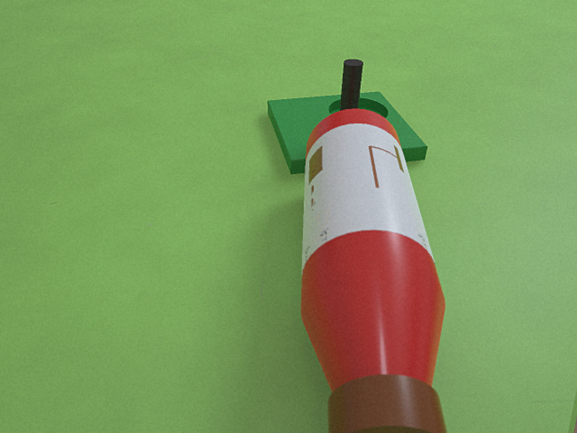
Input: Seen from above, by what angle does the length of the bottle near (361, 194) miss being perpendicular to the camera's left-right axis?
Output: Approximately 2 deg
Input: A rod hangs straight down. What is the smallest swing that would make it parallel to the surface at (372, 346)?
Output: Approximately 66 deg
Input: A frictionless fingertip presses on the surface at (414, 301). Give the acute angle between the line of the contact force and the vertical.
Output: Approximately 32 deg
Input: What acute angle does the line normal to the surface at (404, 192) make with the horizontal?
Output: Approximately 53 deg
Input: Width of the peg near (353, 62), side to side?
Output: Approximately 1 cm
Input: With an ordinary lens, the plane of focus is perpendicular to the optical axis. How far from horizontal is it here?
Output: Approximately 51 deg
